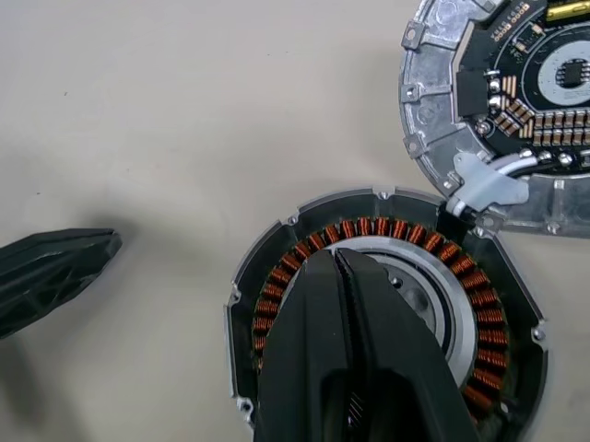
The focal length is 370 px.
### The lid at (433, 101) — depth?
~115 mm

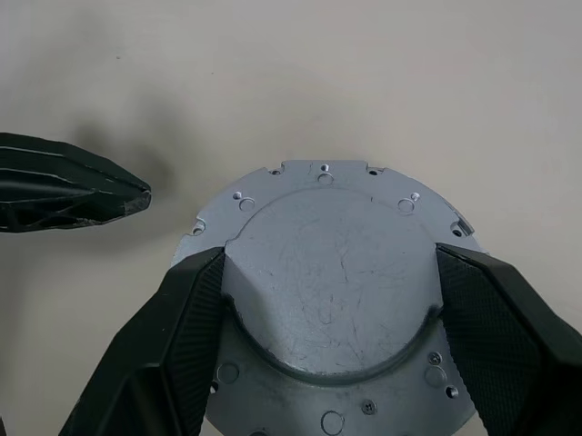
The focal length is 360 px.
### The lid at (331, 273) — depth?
~92 mm

